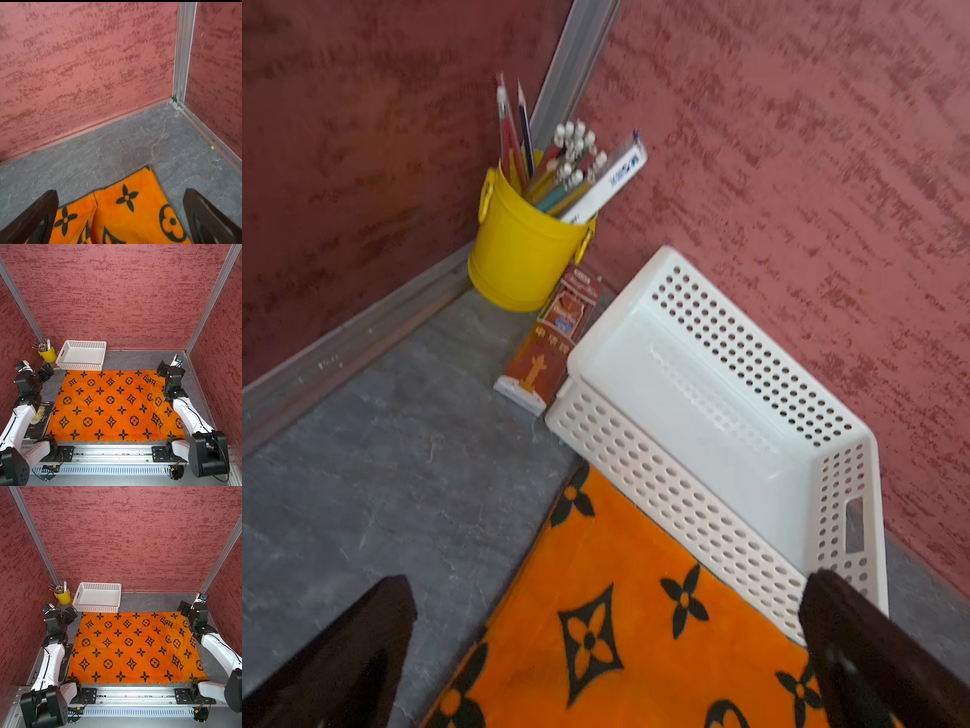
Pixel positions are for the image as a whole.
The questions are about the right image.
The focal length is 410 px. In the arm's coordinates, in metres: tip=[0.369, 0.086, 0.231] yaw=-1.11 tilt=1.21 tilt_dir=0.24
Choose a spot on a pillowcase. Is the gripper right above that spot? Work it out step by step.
Pillowcase: at (634, 631)
Spot straight below the gripper: (424, 666)
Offset right in the picture ≈ 0.149 m
Offset up in the picture ≈ 0.025 m
Picture right, in the arm's axes = (cos(yaw), sin(yaw)) = (cos(-1.11), sin(-1.11)) = (0.445, -0.896)
Picture up, in the arm's axes = (-sin(yaw), cos(yaw)) = (0.896, 0.445)
Move = offset right × picture right + offset up × picture up = 0.149 × (0.445, -0.896) + 0.025 × (0.896, 0.445) = (0.089, -0.122) m
Target = tip + move = (0.369, 0.086) + (0.089, -0.122) = (0.458, -0.036) m
Distance to move = √(0.089² + (-0.122)²) = 0.151 m
Lined up (within 0.02 m)? 0.151 ≥ 0.02, so no
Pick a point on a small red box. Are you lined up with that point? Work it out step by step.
Small red box: at (548, 339)
Spot straight below the gripper: (424, 666)
Offset right in the picture ≈ 0.048 m
Offset up in the picture ≈ 0.251 m
Picture right, in the arm's axes = (cos(yaw), sin(yaw)) = (cos(-1.11), sin(-1.11)) = (0.445, -0.896)
Picture up, in the arm's axes = (-sin(yaw), cos(yaw)) = (0.896, 0.445)
Move = offset right × picture right + offset up × picture up = 0.048 × (0.445, -0.896) + 0.251 × (0.896, 0.445) = (0.246, 0.069) m
Target = tip + move = (0.369, 0.086) + (0.246, 0.069) = (0.615, 0.155) m
Distance to move = √(0.246² + 0.069²) = 0.255 m
Lined up (within 0.02 m)? 0.255 ≥ 0.02, so no
